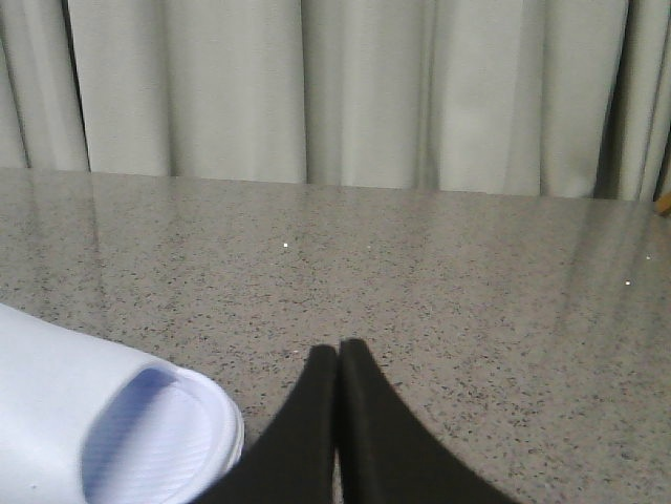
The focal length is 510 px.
(1) Let me know the depth of point [327, 467]. Tell me briefly.
Solution: The range from the camera to point [327, 467] is 6.9 cm.
(2) Tell me which of point [84, 41] and point [71, 266] is more distant from the lens. Tell me briefly.
Solution: Ranking point [84, 41] and point [71, 266] by depth, the farther comes out as point [84, 41].
(3) Less than 100 cm from the camera: is that where point [304, 139] is?
Solution: Yes.
(4) How far off is point [117, 186] from whoever took this picture? Tell me briefly.
Solution: Relative to the camera, point [117, 186] sits at a depth of 57.7 cm.
(5) In three-dimensional space, how far apart are point [84, 41] and point [327, 467]? Tell me briefly.
Solution: The actual distance between point [84, 41] and point [327, 467] is close to 62.5 cm.
(6) For this image, determine the depth of point [581, 169]. Tell me briefly.
Solution: From where the picture was taken, point [581, 169] is about 62.7 cm away.
